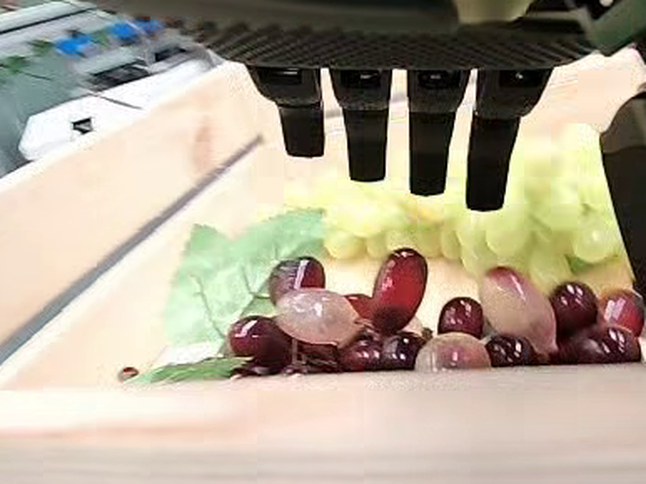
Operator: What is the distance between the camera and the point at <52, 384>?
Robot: It's roughly 0.264 m from the lens.
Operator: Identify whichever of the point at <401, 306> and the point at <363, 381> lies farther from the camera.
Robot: The point at <401, 306> is further away.
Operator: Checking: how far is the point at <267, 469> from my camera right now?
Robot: Close to 0.073 m.
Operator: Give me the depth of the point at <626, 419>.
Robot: Depth: 0.060 m.
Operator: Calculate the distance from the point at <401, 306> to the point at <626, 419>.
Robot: It comes to 0.130 m.
